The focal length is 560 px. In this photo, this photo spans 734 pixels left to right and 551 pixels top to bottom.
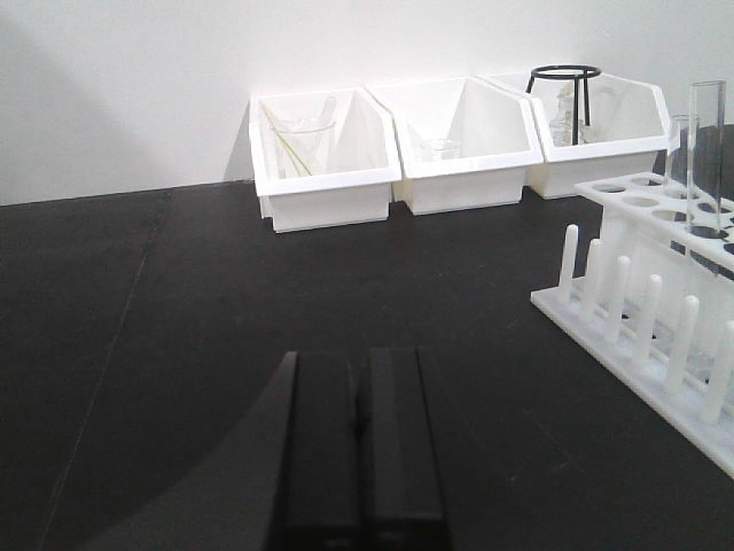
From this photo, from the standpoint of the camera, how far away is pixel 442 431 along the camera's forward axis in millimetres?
89

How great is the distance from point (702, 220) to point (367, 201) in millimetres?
348

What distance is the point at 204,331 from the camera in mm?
472

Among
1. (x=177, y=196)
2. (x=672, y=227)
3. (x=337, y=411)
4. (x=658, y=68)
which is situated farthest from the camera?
(x=658, y=68)

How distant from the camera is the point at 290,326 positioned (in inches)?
18.48

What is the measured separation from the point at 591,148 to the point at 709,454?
401mm

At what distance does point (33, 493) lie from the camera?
1.079 ft

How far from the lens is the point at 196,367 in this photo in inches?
16.84

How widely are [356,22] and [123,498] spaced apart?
641 millimetres

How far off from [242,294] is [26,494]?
0.770 feet

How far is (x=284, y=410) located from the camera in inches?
3.66

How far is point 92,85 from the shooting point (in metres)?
0.743

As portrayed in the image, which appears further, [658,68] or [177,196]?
[658,68]

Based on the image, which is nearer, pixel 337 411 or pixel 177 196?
pixel 337 411

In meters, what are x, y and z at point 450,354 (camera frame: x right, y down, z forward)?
(0.071, 0.076, 0.423)

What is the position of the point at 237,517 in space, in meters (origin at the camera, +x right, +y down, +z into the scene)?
(-0.013, 0.031, 0.066)

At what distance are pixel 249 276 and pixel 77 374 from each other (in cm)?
17.6

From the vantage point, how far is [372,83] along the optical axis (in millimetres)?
800

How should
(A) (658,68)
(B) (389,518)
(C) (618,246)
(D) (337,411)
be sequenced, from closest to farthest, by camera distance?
(B) (389,518) < (D) (337,411) < (C) (618,246) < (A) (658,68)

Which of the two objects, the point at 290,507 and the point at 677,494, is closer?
the point at 290,507

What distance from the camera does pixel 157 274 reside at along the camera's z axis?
0.567 metres

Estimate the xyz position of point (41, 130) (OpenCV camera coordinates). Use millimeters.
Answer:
(-415, -161, 755)

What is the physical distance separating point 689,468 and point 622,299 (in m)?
0.119
